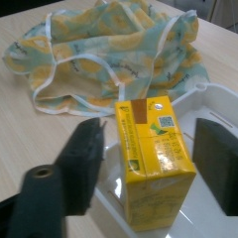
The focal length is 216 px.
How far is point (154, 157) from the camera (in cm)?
12.5
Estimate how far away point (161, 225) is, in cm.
18.4
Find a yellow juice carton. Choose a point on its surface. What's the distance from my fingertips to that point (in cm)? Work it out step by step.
Where the fingertips would meet: at (144, 135), depth ~ 11.2 cm
Yellow juice carton: at (151, 159), depth ~ 12.4 cm
Forward = object depth - fingertip depth = 12.4 - 11.2 = 1.2 cm
Right of the fingertips ~ 0.5 cm
Down from the fingertips ~ 1.4 cm
Straight-line distance = sqrt(forward**2 + right**2 + down**2) = sqrt(1.2**2 + 0.5**2 + 1.4**2) = 1.9 cm
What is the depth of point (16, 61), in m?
0.306
